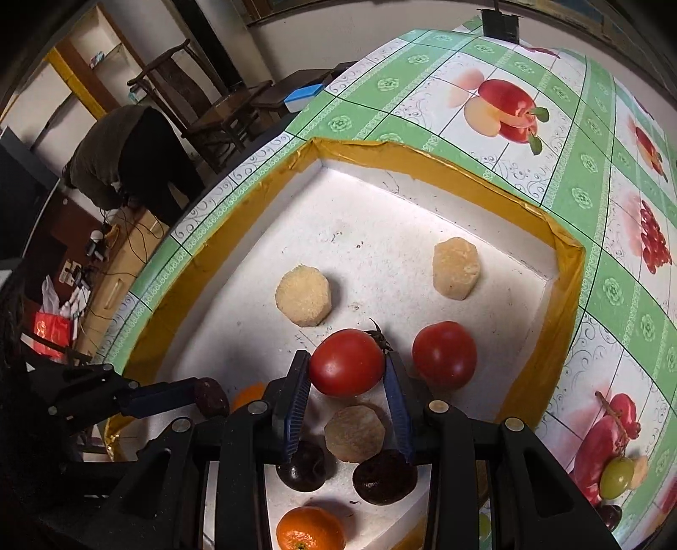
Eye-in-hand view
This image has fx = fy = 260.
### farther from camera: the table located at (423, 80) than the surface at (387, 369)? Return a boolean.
True

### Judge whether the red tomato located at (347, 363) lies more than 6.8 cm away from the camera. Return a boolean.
True

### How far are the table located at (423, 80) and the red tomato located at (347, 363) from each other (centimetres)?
About 24.5 cm

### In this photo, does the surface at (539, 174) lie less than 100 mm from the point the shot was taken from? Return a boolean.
False

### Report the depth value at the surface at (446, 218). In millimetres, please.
About 148 mm

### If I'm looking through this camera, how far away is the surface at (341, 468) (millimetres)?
About 115 mm

